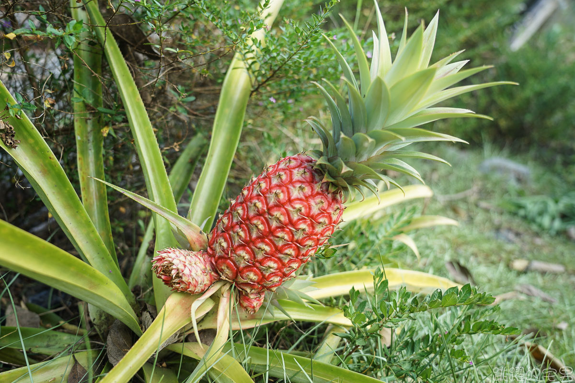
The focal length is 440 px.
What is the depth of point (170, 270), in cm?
41.5
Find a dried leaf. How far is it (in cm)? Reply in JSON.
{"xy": [118, 342], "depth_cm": 46.3}
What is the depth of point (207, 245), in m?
0.473
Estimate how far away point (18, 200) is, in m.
0.624
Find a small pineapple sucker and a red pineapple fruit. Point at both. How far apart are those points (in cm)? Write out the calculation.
Small pineapple sucker: pixel (185, 270), depth ≈ 41.7 cm
Red pineapple fruit: pixel (331, 170), depth ≈ 43.4 cm
Offset in the image plane ≈ 17.2 cm
Depth offset = 43.4 − 41.7 = 1.7 cm
Straight-line distance = √(offset in the image plane² + depth offset²) = √(17.2² + 1.7²) = 17.3 cm
